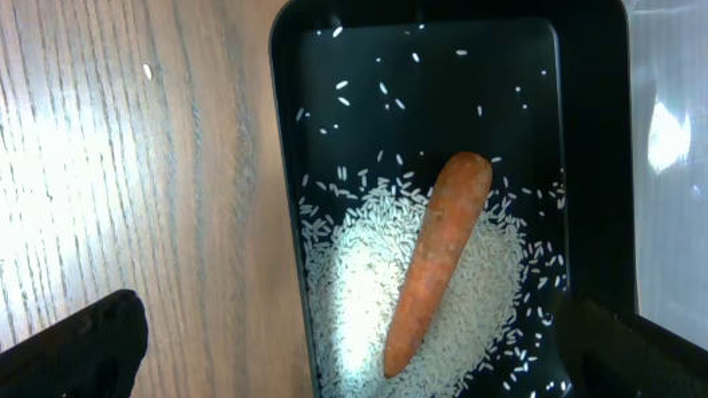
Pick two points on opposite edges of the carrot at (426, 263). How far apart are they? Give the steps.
Physical size ≈ 2.1 cm
Opposite edges: (413, 259), (452, 273)
Size in pixels = √((452 − 413)² + (273 − 259)²) = 41 px
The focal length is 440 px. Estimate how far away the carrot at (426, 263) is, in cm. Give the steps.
Distance = focal length × physical size / size in pixels = 440 × 2.1 / 41 = 22.5 cm
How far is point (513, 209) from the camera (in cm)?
26.2
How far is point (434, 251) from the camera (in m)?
0.227
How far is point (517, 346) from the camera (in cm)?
27.3
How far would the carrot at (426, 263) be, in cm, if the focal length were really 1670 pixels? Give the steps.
Distance = focal length × physical size / size in pixels = 1670 × 2.1 / 41 = 85.5 cm
